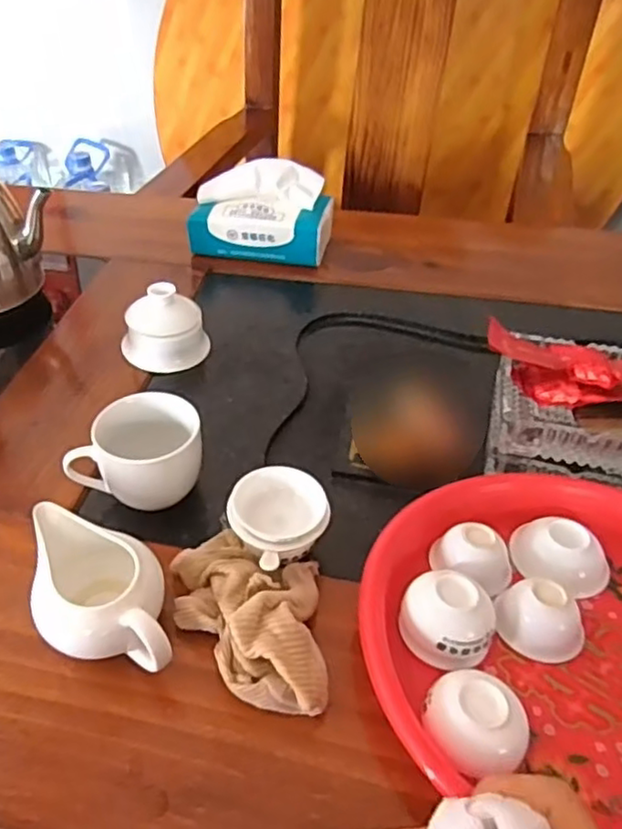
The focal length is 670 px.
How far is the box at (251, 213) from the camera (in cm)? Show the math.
Opposite edges: (188, 217), (333, 216)
True size: about 17.1 cm
Apparent size = sqrt((333 - 188)^2 + (217 - 216)^2) = 145 px
Distance from the camera = focal length * true size / apparent size = 670 * 17.1 / 145 = 79.0 cm
